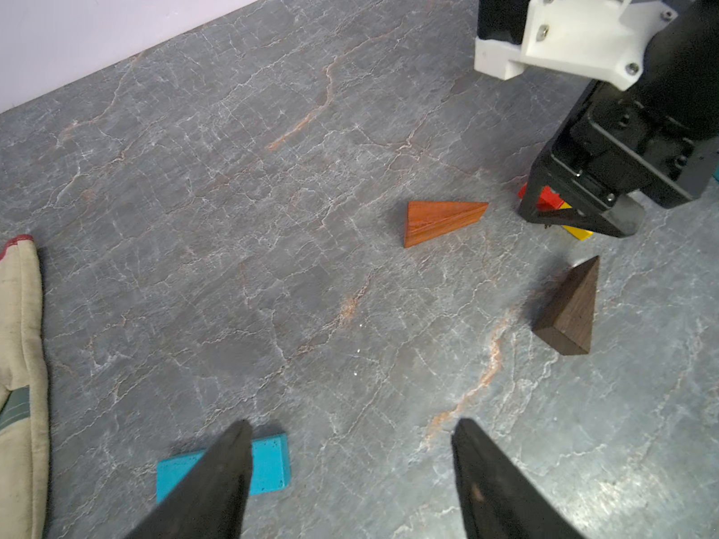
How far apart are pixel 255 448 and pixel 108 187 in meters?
0.277

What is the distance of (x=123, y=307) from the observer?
256 millimetres

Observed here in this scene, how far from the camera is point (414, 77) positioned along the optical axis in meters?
0.304

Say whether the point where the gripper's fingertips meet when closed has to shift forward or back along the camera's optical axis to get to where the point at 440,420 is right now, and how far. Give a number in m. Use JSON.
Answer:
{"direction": "forward", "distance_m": 0.122}

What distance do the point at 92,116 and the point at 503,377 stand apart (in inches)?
18.51

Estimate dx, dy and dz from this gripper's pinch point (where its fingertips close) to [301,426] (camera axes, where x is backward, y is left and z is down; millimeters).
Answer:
(-127, 39, 59)

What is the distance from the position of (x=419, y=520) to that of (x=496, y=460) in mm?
166

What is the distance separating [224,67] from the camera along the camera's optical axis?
0.326 m

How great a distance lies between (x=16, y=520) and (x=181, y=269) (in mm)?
190

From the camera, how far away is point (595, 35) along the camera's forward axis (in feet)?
0.474

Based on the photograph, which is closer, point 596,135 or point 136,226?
point 596,135

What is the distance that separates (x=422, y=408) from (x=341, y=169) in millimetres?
200

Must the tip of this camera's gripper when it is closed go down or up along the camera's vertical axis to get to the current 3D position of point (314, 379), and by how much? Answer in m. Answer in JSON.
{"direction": "down", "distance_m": 0.029}

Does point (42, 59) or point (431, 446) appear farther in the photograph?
point (42, 59)

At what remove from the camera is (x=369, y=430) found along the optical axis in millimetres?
219

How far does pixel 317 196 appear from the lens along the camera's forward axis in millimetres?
274

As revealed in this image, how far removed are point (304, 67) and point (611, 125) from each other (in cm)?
28.1

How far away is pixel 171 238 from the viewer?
0.272 meters

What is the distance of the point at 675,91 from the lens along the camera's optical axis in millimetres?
130

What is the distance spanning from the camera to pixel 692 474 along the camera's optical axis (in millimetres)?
202

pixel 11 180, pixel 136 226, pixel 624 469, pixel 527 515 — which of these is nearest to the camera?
pixel 527 515

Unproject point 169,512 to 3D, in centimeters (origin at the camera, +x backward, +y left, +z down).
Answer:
(-6.1, 3.9, 4.7)

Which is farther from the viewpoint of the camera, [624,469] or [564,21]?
[624,469]

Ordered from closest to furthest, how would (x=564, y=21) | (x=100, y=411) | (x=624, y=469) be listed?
(x=564, y=21)
(x=624, y=469)
(x=100, y=411)

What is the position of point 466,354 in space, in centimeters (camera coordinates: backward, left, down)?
(-22.9, -7.9, 5.9)

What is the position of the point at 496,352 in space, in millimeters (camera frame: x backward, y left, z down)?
(-228, -100, 57)

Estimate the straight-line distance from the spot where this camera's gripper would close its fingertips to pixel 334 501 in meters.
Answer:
0.150
